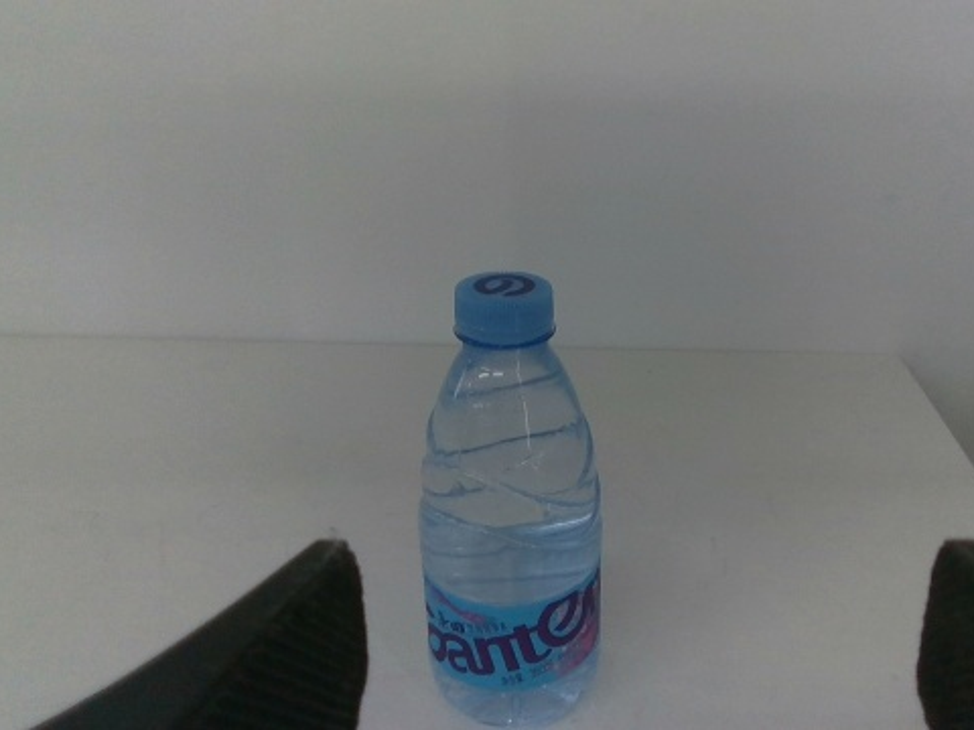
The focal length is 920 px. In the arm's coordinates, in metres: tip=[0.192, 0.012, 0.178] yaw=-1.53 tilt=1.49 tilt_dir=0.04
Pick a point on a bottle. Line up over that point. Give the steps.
Bottle: at (508, 469)
Where the gripper would land: below the image
Error right in the image ≈ -0.033 m
Error up in the image ≈ 0.171 m
Image right, in the arm's axes = (cos(yaw), sin(yaw)) = (cos(-1.53), sin(-1.53)) = (0.041, -0.999)
Image up, in the arm's axes = (-sin(yaw), cos(yaw)) = (0.999, 0.041)
Move = error right × image right + error up × image up = -0.033 × (0.041, -0.999) + 0.171 × (0.999, 0.041) = (0.169, 0.040) m
Goal = tip + move = (0.192, 0.012) + (0.169, 0.040) = (0.361, 0.052) m
Length of the move = √(0.169² + 0.040²) = 0.174 m
Already lined up (within 0.02 m)? 0.174 ≥ 0.02, so no
